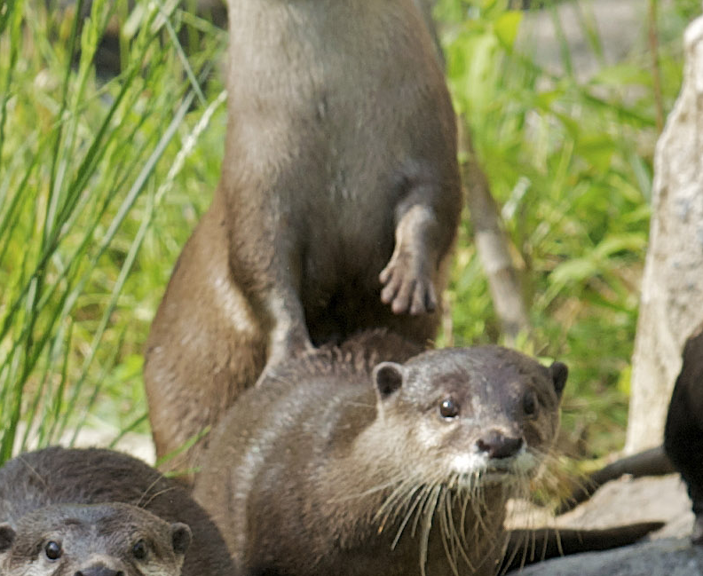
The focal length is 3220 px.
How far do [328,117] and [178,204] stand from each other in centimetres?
426

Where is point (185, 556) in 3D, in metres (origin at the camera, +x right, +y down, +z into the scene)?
(-0.26, 0.41, 4.94)

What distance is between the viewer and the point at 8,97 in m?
5.58

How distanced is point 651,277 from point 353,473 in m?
3.39

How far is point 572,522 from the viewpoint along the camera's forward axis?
26.3 ft

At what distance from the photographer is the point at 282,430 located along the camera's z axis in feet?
18.7

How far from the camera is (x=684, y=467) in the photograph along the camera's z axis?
6619 mm

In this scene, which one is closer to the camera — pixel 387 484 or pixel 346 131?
pixel 387 484

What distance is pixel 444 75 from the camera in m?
6.79

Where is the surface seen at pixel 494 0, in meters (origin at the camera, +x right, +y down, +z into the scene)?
(0.44, -0.88, 9.82)

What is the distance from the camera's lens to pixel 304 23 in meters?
6.30

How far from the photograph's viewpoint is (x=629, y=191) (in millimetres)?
10538

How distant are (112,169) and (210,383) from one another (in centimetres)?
49

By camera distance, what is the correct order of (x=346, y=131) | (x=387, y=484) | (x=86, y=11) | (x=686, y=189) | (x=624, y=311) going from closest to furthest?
(x=387, y=484) → (x=346, y=131) → (x=686, y=189) → (x=624, y=311) → (x=86, y=11)

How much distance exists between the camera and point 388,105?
6.31 metres

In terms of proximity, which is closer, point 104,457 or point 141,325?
point 104,457

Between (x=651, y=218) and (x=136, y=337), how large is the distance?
181 cm

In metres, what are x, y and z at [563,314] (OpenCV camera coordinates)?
(0.70, 0.09, 10.66)

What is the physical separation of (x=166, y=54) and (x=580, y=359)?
164 inches

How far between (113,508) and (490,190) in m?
5.24

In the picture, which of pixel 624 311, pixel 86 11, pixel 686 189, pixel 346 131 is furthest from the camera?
pixel 86 11

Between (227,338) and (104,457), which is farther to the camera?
(227,338)

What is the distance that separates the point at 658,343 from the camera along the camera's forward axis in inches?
336
